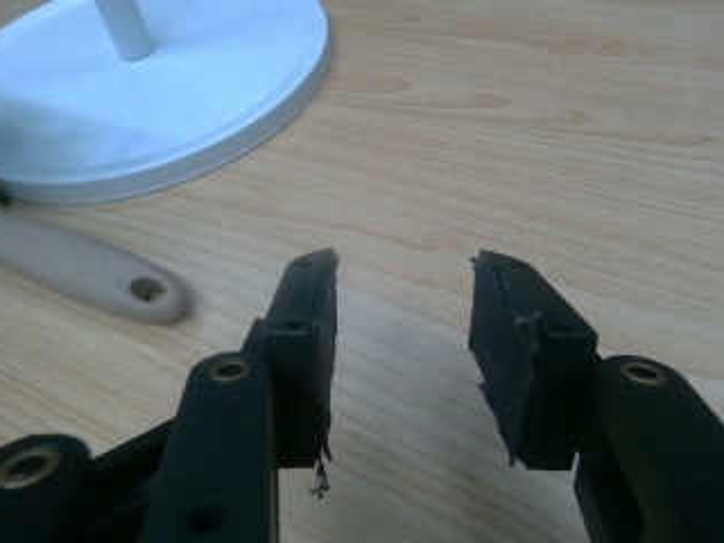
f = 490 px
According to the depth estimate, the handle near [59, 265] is seventeen centimetres from the camera.
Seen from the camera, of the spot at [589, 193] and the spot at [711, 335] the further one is the spot at [589, 193].
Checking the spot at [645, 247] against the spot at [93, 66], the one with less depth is the spot at [645, 247].
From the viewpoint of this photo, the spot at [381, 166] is twenty-one centimetres away.
